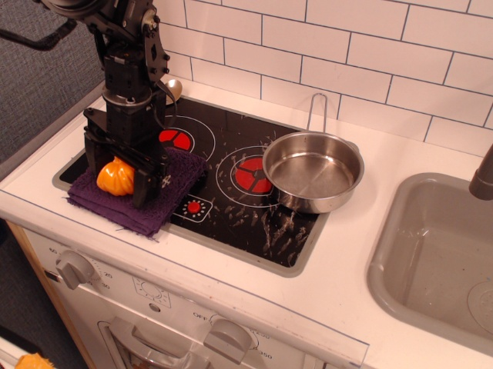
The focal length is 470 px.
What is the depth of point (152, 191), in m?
0.436
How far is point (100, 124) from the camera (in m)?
0.421
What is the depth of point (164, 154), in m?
0.402
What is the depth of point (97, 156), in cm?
43.9
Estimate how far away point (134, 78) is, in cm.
36.6
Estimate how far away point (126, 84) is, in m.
0.371
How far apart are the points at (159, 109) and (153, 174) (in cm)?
5.7
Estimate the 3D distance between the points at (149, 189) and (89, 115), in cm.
9.0
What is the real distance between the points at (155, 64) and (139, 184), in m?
0.105
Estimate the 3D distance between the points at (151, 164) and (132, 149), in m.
0.020
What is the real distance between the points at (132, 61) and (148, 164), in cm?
9.0
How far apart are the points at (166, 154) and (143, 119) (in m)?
0.036
